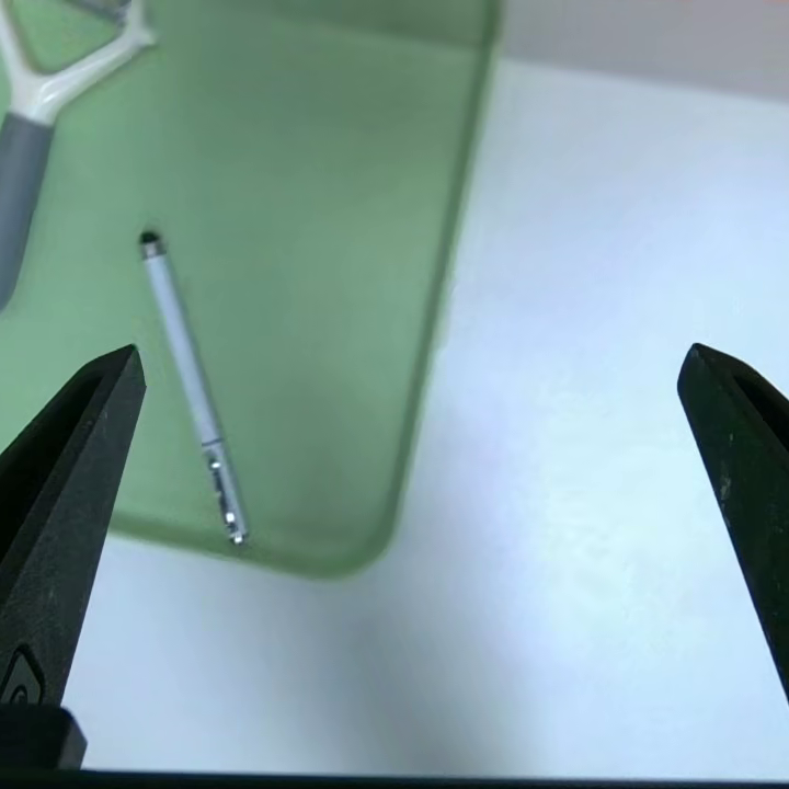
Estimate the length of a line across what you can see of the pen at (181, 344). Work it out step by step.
Real span ≈ 14.3 cm
Opposite edges: (147, 232), (243, 544)
Span in pixels = √((243 − 147)² + (544 − 232)²) = 326 px
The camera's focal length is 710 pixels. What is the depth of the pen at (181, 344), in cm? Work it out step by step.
Distance from the camera = focal length × real span / span in pixels = 710 × 14.3 / 326 = 31.1 cm
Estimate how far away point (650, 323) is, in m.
0.291
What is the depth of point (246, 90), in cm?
28.5
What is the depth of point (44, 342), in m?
0.315
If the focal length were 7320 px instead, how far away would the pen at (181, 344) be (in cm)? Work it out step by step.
Distance from the camera = focal length × real span / span in pixels = 7320 × 14.3 / 326 = 321.1 cm
